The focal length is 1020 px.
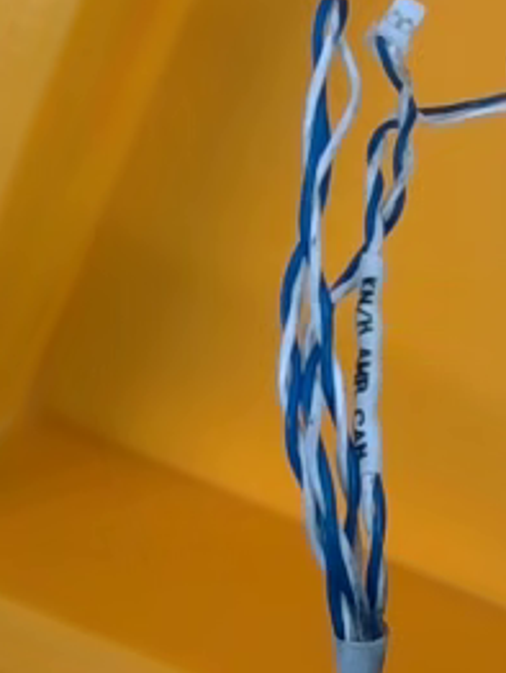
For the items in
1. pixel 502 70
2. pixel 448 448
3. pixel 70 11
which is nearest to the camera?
pixel 70 11

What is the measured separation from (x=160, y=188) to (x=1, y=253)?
2.39 inches

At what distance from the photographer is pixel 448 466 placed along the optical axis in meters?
0.25

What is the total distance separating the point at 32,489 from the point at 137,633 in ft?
0.14

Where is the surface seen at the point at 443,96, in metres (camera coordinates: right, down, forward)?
(0.043, -0.054, 0.222)

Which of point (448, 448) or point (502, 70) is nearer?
point (502, 70)

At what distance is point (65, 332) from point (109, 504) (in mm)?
43

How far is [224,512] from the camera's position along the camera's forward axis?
0.828ft

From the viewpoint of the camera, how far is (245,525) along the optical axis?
250 millimetres

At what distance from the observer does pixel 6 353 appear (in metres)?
0.23

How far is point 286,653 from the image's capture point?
0.21 meters

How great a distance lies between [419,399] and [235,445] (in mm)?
47

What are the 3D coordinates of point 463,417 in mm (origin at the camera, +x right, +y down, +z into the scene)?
(51, 19, 244)

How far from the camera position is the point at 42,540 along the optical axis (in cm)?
21.7

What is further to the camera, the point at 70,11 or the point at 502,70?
the point at 502,70

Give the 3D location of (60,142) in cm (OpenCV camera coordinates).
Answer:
(-3.6, -3.7, 19.3)

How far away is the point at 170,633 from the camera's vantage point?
0.682 feet

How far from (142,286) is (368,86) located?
0.07 meters

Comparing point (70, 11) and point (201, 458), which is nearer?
point (70, 11)

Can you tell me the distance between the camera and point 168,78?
23.0cm

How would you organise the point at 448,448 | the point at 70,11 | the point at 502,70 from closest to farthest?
the point at 70,11, the point at 502,70, the point at 448,448

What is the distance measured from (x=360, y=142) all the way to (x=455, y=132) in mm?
22

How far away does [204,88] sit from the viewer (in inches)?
9.06
